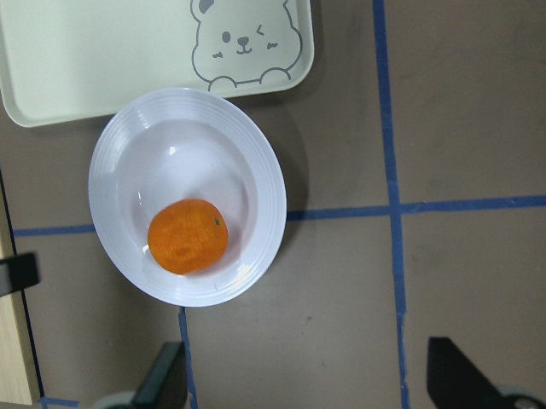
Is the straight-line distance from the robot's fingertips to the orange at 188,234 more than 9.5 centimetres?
yes
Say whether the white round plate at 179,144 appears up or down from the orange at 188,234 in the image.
up
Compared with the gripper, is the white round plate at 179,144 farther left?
yes
